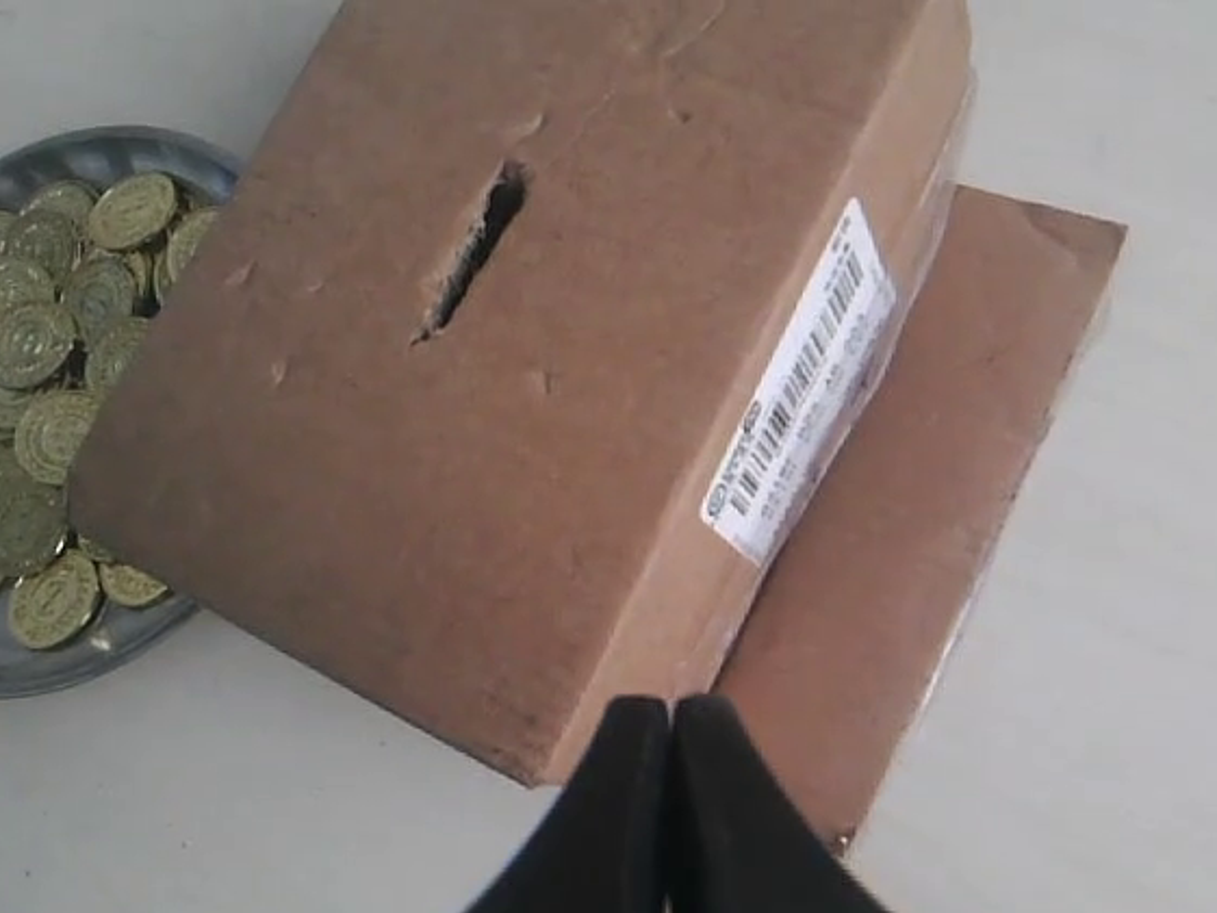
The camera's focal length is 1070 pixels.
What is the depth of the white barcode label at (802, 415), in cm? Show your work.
Physical size ≈ 7.8 cm
Endpoints: (737, 550), (880, 255)
Apparent size = √((880 − 737)² + (550 − 255)²) = 328 px
Distance from the camera = focal length × physical size ÷ apparent size = 1070 × 7.8 ÷ 328 = 25.4 cm
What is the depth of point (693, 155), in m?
0.23
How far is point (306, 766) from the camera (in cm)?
33.1
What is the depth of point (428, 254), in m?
0.24
